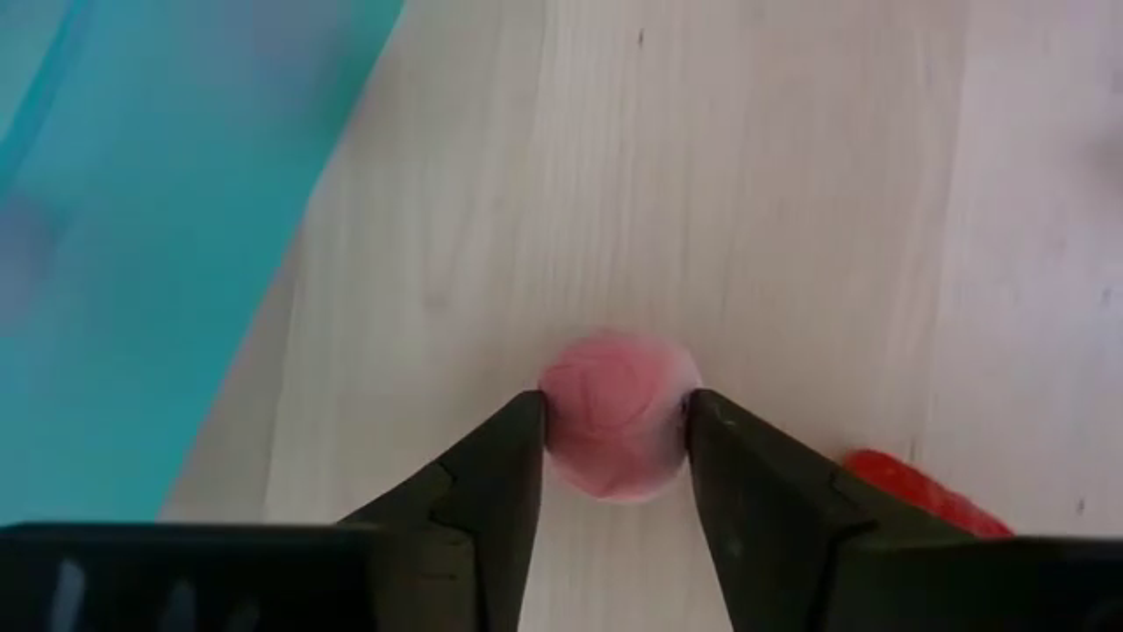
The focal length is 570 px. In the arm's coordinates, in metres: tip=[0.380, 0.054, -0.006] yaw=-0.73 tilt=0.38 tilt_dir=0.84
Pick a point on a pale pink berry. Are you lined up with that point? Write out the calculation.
Pale pink berry: pixel (611, 416)
Spot straight below the gripper: (619, 420)
Offset right in the picture ≈ -0.003 m
Offset up in the picture ≈ 0.002 m
Picture right, in the arm's axes = (cos(yaw), sin(yaw)) = (cos(-0.73), sin(-0.73)) = (0.745, -0.667)
Picture up, in the arm's axes = (-sin(yaw), cos(yaw)) = (0.667, 0.745)
Move = offset right · picture right + offset up · picture up = -0.003 · (0.745, -0.667) + 0.002 · (0.667, 0.745) = (-0.001, 0.003) m
Target = tip + move = (0.380, 0.054) + (-0.001, 0.003) = (0.379, 0.057) m
Length of the move = √((-0.001)² + 0.003²) = 0.003 m
Lined up (within 0.02 m)? 0.003 < 0.02, so yes
